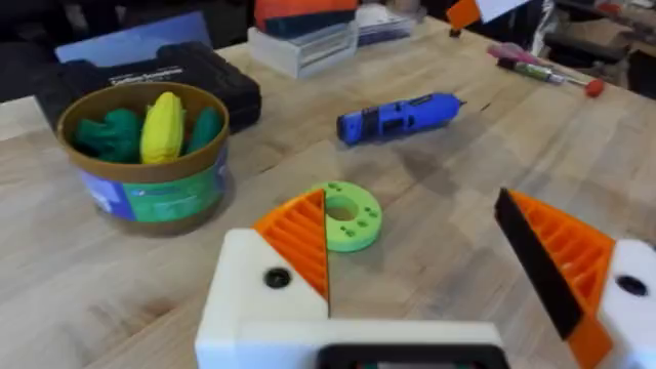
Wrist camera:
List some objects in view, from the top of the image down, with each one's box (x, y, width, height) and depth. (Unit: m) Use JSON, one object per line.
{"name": "black tool case", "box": [35, 42, 226, 90], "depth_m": 0.497}
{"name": "brown bucket", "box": [57, 82, 172, 153], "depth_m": 0.319}
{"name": "yellow toy corn", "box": [140, 92, 44, 72], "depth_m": 0.326}
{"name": "blue electric screwdriver", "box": [337, 93, 127, 52], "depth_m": 0.532}
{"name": "green toy vegetable", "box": [184, 107, 38, 48], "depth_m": 0.345}
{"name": "green toy vegetable", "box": [73, 109, 68, 54], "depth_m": 0.329}
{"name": "green plastic ring", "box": [314, 181, 68, 71], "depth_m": 0.398}

